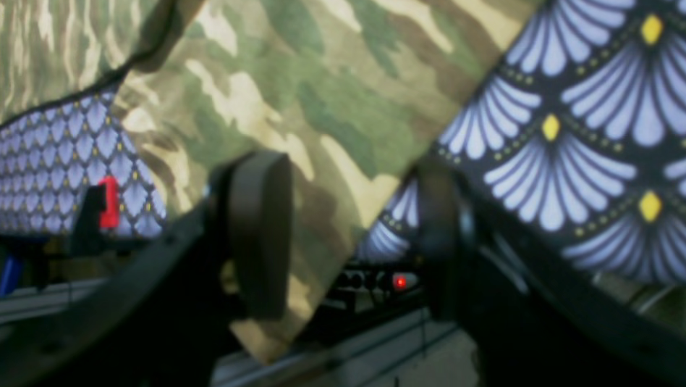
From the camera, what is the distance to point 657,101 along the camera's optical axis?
0.089 metres

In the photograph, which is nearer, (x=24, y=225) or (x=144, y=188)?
(x=144, y=188)

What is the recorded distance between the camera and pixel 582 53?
99 millimetres

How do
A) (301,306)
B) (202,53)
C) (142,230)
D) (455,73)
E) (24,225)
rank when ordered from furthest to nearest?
(24,225), (142,230), (202,53), (301,306), (455,73)

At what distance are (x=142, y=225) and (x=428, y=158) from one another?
19.2cm

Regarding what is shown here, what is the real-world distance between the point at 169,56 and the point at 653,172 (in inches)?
8.47

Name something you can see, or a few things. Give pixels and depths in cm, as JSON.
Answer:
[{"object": "sleeve", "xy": [323, 167], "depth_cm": 14.8}]

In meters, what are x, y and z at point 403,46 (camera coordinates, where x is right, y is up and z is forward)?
(0.020, 0.047, 0.130)

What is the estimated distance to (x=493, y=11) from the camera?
11.3 centimetres

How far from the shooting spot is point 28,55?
15.51 inches

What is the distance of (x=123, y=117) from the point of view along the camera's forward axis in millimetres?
240

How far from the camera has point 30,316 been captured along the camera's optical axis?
860mm

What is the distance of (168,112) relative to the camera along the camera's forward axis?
0.214m

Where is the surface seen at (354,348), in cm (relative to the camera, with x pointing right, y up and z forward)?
(1.1, -14.3, 36.0)

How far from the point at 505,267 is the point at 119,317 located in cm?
6.7

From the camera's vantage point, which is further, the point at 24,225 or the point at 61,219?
the point at 24,225

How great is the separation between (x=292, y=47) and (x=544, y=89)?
95 millimetres

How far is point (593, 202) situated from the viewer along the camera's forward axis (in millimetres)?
95
